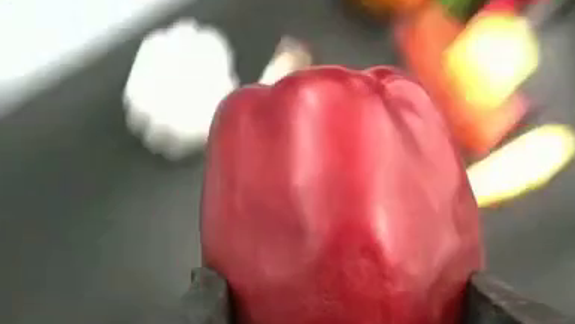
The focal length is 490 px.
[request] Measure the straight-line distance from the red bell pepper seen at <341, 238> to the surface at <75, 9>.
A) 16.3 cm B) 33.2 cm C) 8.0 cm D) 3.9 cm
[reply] B)
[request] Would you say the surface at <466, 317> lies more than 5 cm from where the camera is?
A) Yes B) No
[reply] A)
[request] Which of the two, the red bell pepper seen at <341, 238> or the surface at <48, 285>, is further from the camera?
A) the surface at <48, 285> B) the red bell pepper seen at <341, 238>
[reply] A)
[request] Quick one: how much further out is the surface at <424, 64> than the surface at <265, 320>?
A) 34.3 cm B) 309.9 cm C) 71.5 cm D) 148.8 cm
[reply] A)
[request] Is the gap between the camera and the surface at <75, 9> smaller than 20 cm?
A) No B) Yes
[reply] A)
